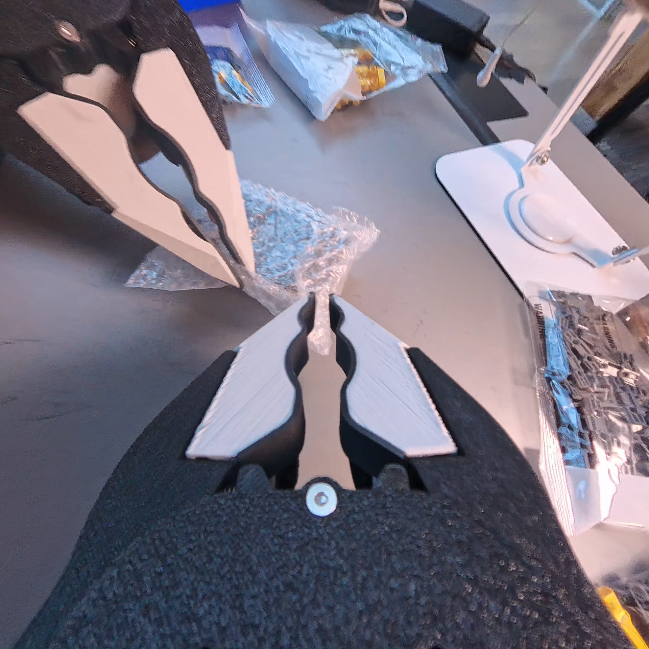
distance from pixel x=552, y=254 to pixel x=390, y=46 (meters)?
I'd say 0.295 m.
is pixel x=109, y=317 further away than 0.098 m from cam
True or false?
true
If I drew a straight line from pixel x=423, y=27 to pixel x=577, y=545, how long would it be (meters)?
About 0.622 m apart.
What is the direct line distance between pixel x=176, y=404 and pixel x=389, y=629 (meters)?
My estimate is 0.066 m.
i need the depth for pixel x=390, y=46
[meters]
That's 0.312 m.
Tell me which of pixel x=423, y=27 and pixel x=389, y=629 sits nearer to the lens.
Pixel x=389, y=629 sits closer.
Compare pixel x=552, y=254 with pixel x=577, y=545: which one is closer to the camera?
Pixel x=577, y=545 is closer.
